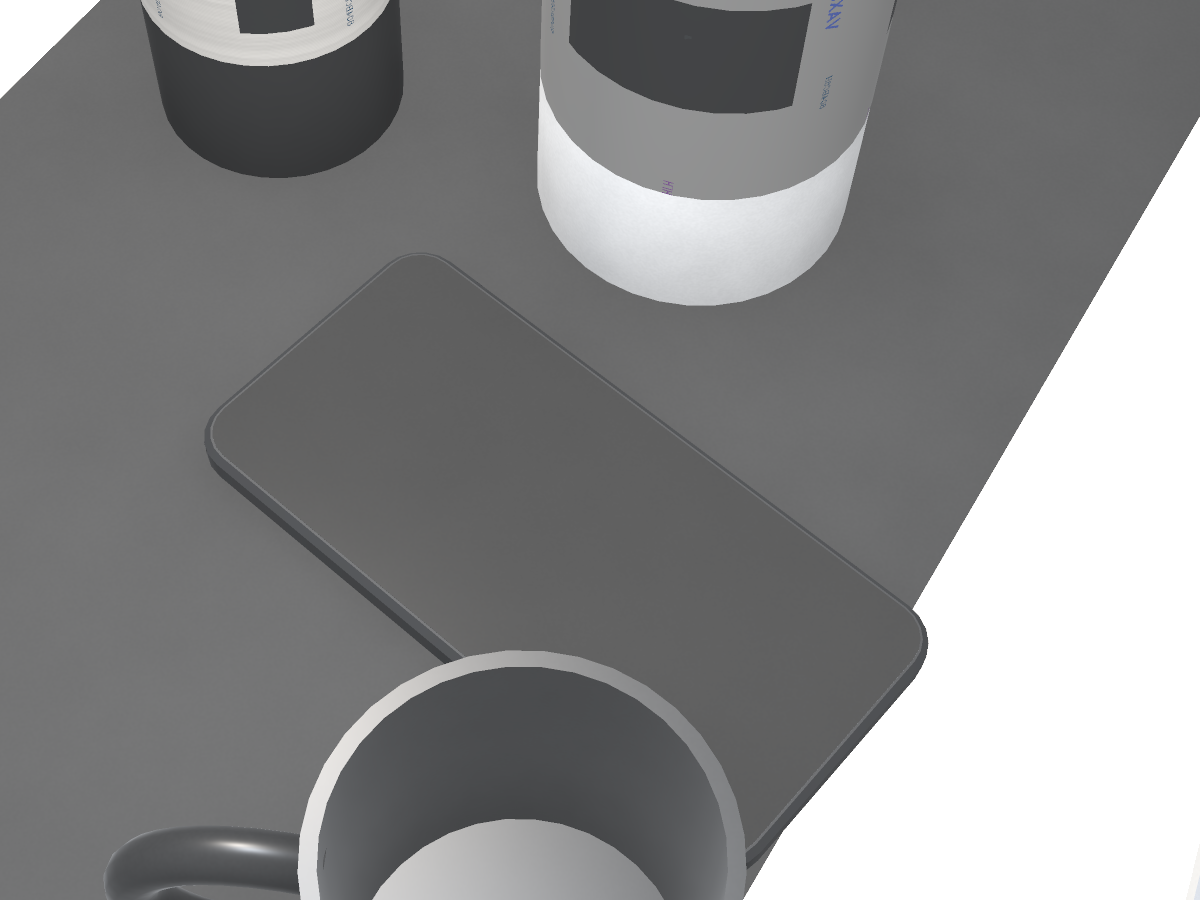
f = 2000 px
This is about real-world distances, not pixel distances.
1. Checking: how far is point 178,810 from point 586,655?
88mm
2. Could you tell me how far apart point 379,469 and the phone seen at 563,528 really are?
42mm
3. Estimate the true distance between point 926,129 and point 870,855.
191mm
4. From this vantage point, how far off is point 870,855?
403mm
